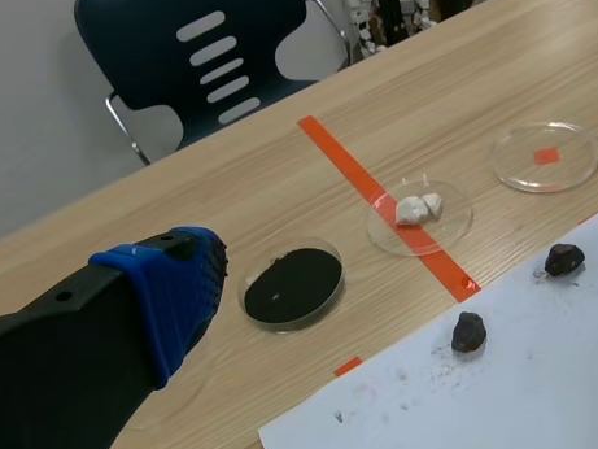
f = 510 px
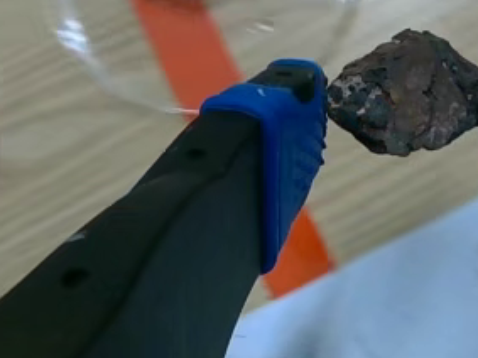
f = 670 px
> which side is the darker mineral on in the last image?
Right.
